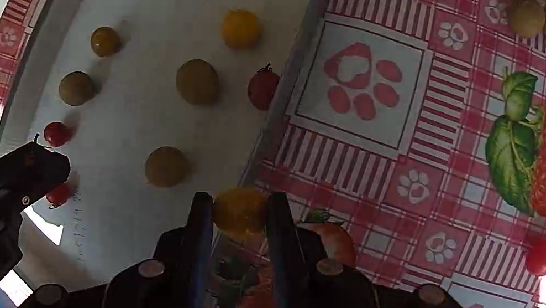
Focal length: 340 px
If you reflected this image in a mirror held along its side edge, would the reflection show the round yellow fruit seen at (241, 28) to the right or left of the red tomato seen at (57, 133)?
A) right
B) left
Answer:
B)
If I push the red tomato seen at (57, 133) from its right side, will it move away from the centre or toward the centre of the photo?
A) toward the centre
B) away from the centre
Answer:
B)
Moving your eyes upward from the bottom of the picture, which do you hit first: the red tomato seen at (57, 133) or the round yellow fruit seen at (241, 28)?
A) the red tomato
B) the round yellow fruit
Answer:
A)
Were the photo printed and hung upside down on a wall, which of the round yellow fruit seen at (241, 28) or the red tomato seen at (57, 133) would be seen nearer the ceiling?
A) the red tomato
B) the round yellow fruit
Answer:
A)
